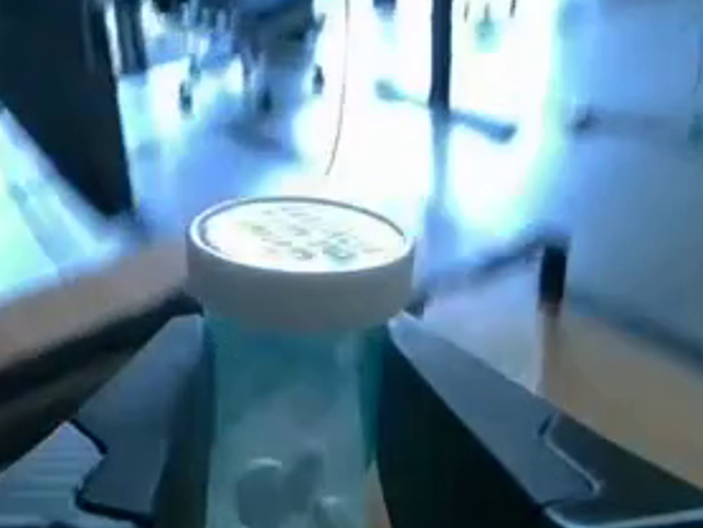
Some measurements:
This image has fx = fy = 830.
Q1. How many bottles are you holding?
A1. You are holding one bottle.

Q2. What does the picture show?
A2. A translucent teal bottle with a white lid is held between two dark gripper fingers, with a bright, blurry indoor space behind it.

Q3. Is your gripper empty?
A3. No, it isn't.

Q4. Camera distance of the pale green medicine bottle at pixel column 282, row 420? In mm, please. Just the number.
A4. 91

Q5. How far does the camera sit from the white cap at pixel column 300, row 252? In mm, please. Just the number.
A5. 90

